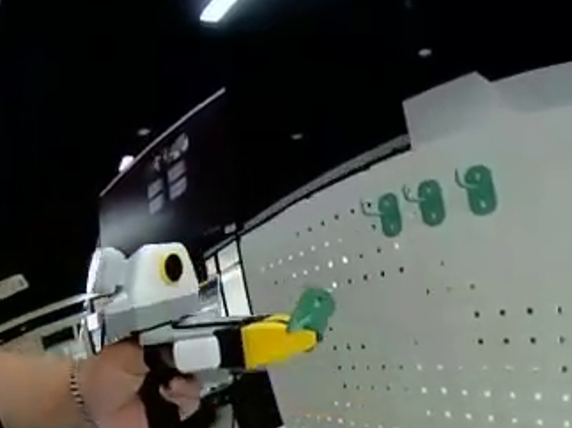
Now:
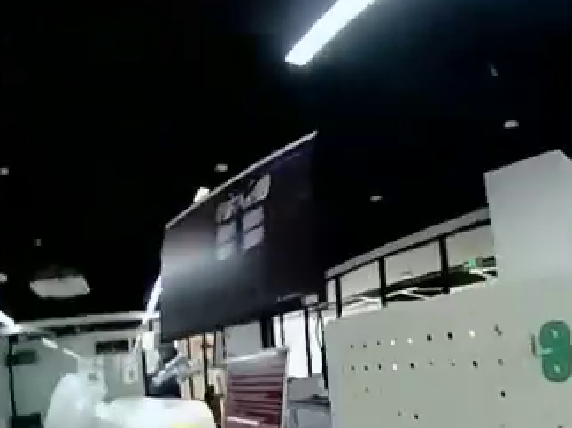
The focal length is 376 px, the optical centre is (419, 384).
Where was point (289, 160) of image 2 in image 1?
[203, 116]
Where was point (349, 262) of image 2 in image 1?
[280, 202]
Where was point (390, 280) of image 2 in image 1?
hidden
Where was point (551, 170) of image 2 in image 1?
[468, 92]
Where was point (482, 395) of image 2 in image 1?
[349, 261]
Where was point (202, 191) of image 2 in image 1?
[128, 159]
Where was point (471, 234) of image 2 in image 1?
[396, 160]
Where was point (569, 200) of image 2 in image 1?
[488, 119]
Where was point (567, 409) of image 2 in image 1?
[404, 256]
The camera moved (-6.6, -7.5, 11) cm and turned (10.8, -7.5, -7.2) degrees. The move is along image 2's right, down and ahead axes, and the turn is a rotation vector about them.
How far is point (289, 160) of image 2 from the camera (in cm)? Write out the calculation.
Same point in image 1: (203, 116)
Lens distortion: too large to triangulate
Estimated depth ≈ 60.7 cm
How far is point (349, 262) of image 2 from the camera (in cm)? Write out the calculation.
Same point in image 1: (280, 202)
Lens distortion: too large to triangulate
Estimated depth ≈ 479.6 cm
